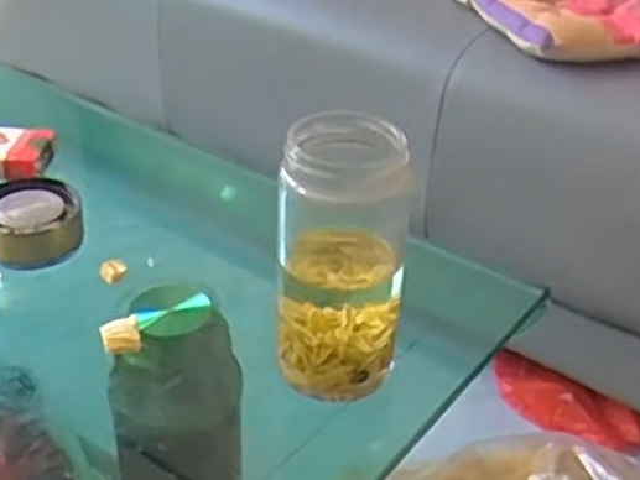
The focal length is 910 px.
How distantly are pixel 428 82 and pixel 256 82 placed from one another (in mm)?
247

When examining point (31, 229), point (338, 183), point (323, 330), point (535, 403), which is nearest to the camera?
point (338, 183)

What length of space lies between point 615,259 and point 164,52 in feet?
2.00

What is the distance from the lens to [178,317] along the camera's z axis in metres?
0.58

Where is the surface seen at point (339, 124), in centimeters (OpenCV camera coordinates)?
(1.1, -6.2, 48.9)

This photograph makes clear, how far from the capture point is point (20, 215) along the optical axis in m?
0.61

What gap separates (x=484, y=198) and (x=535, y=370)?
0.26 m

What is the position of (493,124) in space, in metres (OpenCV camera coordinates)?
(0.175, -0.117, 0.920)

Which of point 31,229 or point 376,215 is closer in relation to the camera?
point 376,215

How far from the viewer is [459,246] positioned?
99.2 centimetres

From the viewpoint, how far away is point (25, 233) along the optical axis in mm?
605

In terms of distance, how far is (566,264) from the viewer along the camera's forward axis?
3.101 feet

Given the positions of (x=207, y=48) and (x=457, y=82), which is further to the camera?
(x=207, y=48)

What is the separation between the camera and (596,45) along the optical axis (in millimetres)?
863

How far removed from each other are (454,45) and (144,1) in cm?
41.0

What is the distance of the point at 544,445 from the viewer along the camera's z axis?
96.4 cm

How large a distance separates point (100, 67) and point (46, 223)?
698 millimetres

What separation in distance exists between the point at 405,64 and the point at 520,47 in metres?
0.13

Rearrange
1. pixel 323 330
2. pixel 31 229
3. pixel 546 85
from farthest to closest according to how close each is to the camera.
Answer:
pixel 546 85, pixel 31 229, pixel 323 330

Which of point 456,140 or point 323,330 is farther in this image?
point 456,140

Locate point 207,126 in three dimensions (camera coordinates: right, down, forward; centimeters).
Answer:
(-14.6, -14.7, 118.7)

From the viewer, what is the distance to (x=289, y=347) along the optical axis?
508 mm

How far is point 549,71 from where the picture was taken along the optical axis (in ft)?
2.87
